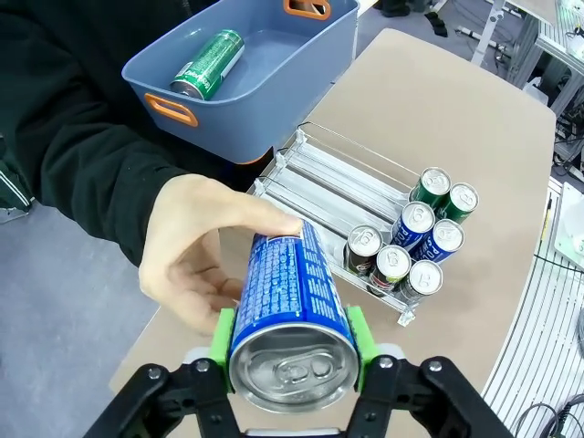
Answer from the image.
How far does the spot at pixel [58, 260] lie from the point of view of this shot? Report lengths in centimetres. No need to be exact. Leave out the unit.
157

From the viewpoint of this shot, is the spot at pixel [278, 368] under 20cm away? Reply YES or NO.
YES

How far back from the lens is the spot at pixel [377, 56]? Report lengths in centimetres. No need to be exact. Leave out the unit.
81

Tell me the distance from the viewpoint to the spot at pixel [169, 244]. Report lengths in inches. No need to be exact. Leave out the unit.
8

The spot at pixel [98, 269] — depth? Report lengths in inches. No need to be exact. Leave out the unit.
61

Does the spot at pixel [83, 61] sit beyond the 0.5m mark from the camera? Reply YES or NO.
NO

